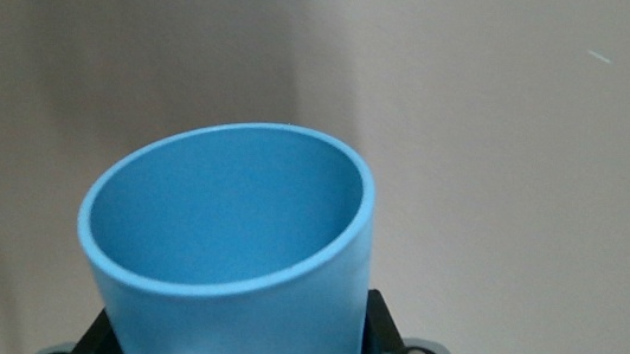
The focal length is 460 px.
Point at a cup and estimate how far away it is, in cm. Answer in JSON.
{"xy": [224, 236], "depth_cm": 16.0}
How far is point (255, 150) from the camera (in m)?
0.152
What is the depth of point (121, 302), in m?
0.106
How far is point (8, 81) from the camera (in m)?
0.191
